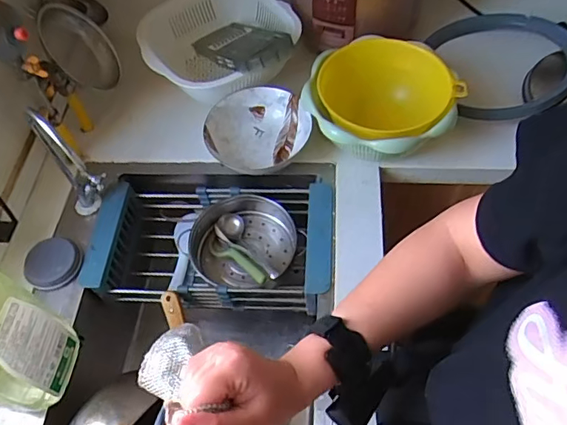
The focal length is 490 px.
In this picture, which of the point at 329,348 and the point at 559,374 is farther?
the point at 329,348

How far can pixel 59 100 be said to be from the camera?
836mm

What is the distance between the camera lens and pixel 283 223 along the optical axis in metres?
0.84

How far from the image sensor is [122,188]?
0.83 m

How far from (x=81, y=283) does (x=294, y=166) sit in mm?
385

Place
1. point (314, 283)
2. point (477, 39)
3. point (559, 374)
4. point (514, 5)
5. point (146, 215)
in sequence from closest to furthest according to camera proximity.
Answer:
point (559, 374)
point (314, 283)
point (146, 215)
point (477, 39)
point (514, 5)

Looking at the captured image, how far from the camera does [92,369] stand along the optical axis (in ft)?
3.37

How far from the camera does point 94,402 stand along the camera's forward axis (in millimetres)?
637

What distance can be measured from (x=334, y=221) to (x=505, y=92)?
0.58 metres

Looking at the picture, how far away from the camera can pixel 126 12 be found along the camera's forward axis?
36.94 inches

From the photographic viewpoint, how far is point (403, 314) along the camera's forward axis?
42.2 centimetres

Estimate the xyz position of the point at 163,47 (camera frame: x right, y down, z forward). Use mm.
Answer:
(-232, -318, 945)

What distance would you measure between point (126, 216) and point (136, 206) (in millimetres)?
24

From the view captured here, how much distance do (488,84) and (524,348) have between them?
912 millimetres

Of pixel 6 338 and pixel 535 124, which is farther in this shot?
pixel 6 338

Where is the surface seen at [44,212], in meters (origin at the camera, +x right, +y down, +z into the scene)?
(-0.376, -0.001, 0.769)

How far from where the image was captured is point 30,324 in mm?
563

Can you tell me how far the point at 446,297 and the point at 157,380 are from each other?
10.57 inches

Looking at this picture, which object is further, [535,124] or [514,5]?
[514,5]

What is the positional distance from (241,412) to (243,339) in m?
0.53

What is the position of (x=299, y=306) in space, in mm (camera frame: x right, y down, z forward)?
(25, 147, 767)

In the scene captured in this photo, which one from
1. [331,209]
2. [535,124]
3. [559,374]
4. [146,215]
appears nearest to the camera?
[559,374]

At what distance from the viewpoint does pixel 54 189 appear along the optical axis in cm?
78.6
